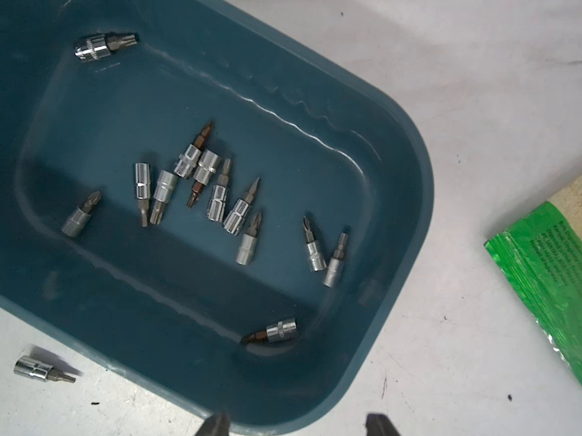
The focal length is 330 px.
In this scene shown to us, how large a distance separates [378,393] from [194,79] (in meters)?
0.226

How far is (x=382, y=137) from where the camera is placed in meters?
0.182

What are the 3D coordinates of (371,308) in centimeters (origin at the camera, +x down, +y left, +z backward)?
(4.3, -4.1, -16.4)

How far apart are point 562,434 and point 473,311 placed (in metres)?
0.099

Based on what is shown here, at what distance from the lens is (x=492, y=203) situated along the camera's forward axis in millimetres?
211

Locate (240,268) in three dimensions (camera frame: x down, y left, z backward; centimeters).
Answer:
(3.2, 3.3, -21.7)

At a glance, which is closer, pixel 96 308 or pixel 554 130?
pixel 96 308

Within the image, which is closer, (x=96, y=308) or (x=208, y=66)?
(x=96, y=308)

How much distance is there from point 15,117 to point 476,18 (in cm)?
29.1

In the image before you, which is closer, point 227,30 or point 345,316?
point 227,30

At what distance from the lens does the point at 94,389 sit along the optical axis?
221 millimetres

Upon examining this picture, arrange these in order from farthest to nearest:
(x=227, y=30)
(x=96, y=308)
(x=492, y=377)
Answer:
(x=492, y=377) → (x=96, y=308) → (x=227, y=30)

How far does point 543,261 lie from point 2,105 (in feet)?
1.093

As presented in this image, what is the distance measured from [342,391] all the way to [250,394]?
55 millimetres

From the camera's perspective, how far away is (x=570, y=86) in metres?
0.211

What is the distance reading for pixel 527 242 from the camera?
0.197 metres

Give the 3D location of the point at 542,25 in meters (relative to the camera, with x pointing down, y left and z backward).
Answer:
(-0.112, -0.158, -0.212)

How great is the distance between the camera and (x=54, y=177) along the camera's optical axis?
0.222m

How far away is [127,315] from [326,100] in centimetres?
16.3

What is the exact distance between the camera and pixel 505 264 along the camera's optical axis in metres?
0.203

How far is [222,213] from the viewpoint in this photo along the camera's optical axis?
0.214 m

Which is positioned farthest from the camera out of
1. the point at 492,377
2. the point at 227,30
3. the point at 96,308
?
the point at 492,377

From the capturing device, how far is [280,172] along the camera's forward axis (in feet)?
0.711
